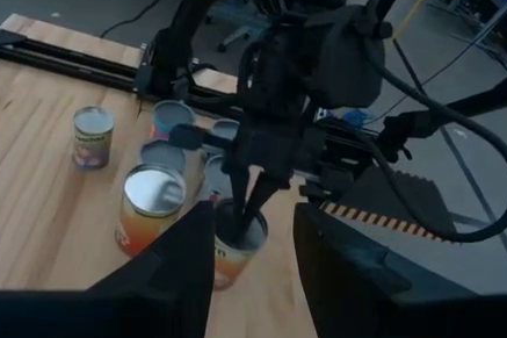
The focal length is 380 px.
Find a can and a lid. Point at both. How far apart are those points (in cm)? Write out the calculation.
Can: at (93, 119), depth ≈ 64.6 cm
Lid: at (156, 184), depth ≈ 41.0 cm
Difference across the image ≈ 18.0 cm
Depth difference = 64.6 - 41.0 = 23.6 cm
Total distance = √(difference across the image² + depth difference²) = √(18.0² + 23.6²) = 29.7 cm
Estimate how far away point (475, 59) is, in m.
4.751
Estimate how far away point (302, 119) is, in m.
0.356
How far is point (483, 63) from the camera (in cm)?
478.2
